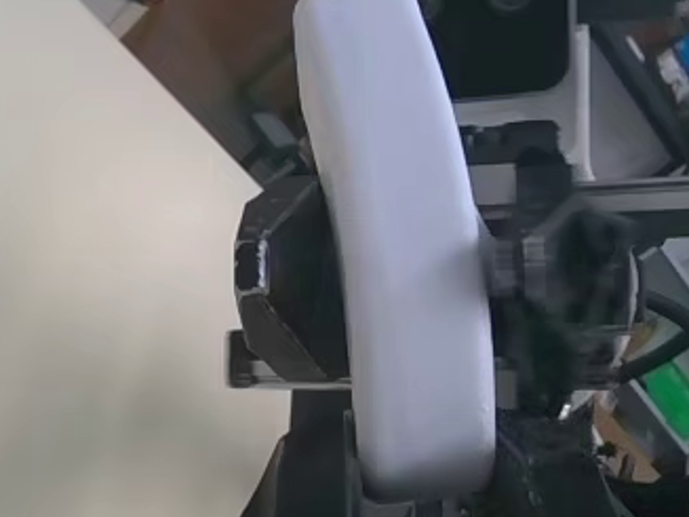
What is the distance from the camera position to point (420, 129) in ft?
0.29

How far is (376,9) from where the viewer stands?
0.321 feet

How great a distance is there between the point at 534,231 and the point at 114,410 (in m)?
0.31

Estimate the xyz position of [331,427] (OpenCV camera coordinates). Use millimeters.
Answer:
(-1, 17, 82)

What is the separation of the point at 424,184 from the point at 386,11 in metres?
0.02

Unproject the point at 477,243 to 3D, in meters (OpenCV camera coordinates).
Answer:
(0.013, -0.001, 0.085)

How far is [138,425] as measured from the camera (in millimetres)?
368

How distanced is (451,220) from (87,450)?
282mm

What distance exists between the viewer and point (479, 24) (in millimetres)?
171

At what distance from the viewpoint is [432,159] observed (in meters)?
0.09

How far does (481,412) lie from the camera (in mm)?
81

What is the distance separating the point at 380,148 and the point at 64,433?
27.8cm

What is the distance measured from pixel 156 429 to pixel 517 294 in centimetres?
31.7

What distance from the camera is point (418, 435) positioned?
80 mm

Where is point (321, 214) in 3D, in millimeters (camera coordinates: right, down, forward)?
(-3, -5, 101)

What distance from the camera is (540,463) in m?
0.08

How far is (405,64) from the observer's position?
9.4cm
